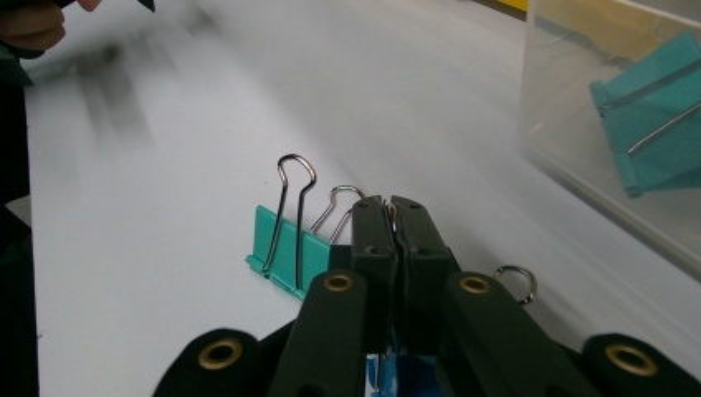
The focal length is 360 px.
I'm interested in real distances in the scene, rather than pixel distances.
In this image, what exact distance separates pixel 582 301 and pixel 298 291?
0.10 metres

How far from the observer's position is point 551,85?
0.533 ft

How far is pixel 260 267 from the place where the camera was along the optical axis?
148mm

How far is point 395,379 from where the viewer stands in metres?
0.08

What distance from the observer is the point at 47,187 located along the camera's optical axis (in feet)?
0.77

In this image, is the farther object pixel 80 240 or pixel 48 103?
pixel 48 103

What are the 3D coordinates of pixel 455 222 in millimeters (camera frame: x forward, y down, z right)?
(143, 10, 42)

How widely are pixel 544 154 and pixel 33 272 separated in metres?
0.27

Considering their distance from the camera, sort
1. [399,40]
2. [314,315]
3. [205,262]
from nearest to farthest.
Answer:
1. [314,315]
2. [205,262]
3. [399,40]

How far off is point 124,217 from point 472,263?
184 millimetres

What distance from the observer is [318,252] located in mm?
130

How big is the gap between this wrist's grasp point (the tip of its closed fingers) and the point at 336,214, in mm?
50

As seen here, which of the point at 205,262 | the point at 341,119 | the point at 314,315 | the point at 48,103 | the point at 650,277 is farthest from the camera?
the point at 48,103

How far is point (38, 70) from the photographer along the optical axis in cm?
34.0

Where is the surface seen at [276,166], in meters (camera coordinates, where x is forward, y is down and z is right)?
(0.187, -0.017, -0.038)

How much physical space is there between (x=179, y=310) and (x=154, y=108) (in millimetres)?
157

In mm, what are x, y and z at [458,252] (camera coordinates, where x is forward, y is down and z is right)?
(136, 20, 41)

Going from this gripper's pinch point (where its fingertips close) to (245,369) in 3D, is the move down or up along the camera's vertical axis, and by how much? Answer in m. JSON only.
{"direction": "down", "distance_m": 0.019}

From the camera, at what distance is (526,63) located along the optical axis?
174 mm

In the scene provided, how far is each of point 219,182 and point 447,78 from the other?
132 millimetres

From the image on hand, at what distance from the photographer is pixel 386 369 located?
0.271ft

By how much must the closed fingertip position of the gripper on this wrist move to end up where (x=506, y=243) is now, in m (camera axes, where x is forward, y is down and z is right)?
(0.021, 0.010, 0.049)

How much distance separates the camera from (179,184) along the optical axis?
201 mm

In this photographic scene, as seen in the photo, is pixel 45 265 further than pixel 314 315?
Yes

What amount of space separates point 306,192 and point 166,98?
0.15 meters

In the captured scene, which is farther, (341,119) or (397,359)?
(341,119)

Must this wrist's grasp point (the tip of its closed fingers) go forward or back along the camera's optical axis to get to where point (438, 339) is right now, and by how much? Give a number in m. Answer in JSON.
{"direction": "back", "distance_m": 0.036}
